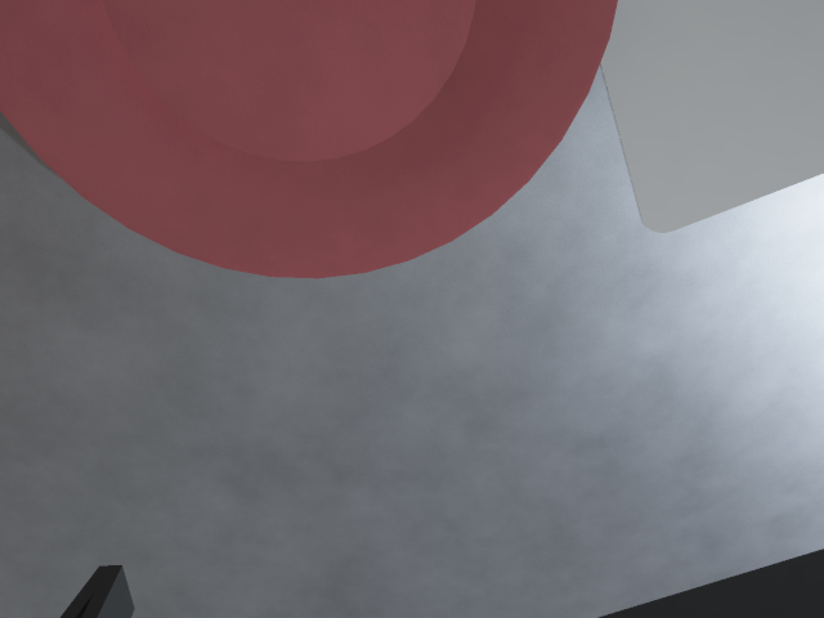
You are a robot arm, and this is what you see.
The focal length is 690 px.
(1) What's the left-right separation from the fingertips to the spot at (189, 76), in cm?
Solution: 10.7 cm to the left
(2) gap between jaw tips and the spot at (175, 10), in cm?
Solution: 26.1 cm
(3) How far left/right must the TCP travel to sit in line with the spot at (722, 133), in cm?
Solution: 13.2 cm to the right
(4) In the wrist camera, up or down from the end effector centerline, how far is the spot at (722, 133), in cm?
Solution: 0.2 cm up
